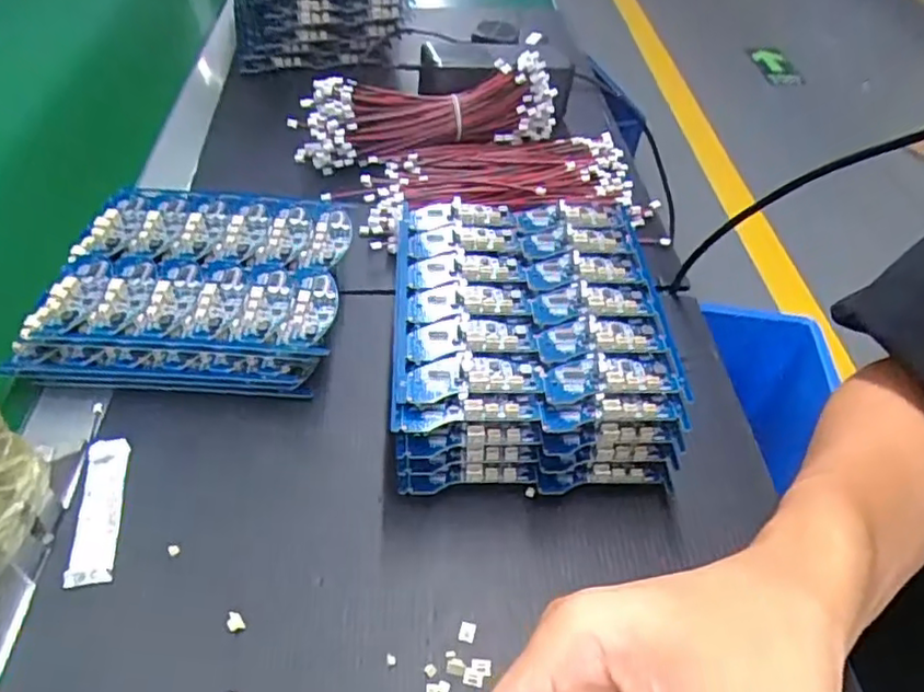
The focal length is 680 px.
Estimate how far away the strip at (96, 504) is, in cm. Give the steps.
Edges: (108, 440), (86, 586)
Physical span ≈ 7.3 cm
Span in pixels = √((108 − 86)² + (586 − 440)²) = 148 px
Distance from the camera = focal length × physical span ÷ span in pixels = 680 × 7.3 ÷ 148 = 33.5 cm
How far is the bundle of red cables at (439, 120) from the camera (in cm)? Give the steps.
Edges: (294, 128), (555, 88)
Physical span ≈ 21.4 cm
Span in pixels = √((555 − 294)² + (128 − 88)²) = 264 px
Distance from the camera = focal length × physical span ÷ span in pixels = 680 × 21.4 ÷ 264 = 55.1 cm
